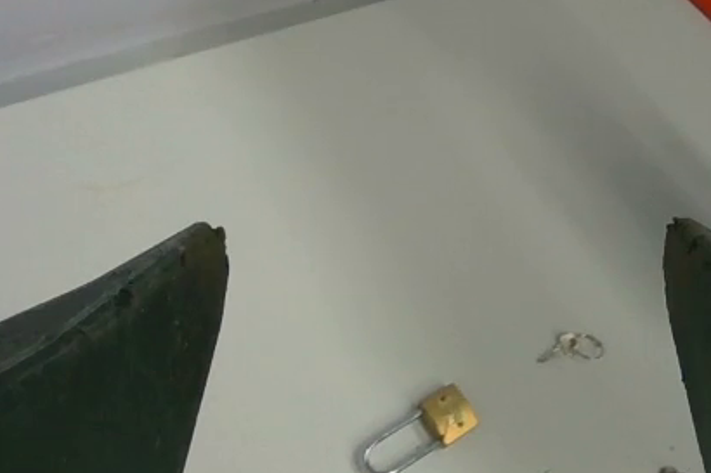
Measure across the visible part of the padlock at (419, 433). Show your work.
Real size ≈ 7.2 cm
Endpoints: (364, 470), (466, 402)
Apparent size = √((466 - 364)² + (470 - 402)²) = 123 px
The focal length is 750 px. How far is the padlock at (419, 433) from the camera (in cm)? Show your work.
Distance from the camera = focal length × real size / apparent size = 750 × 7.2 / 123 = 43.9 cm
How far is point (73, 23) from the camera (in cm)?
53.9
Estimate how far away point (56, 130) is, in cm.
50.9
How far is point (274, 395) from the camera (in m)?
0.444
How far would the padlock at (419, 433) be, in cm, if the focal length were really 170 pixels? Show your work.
Distance from the camera = focal length × real size / apparent size = 170 × 7.2 / 123 = 10.0 cm
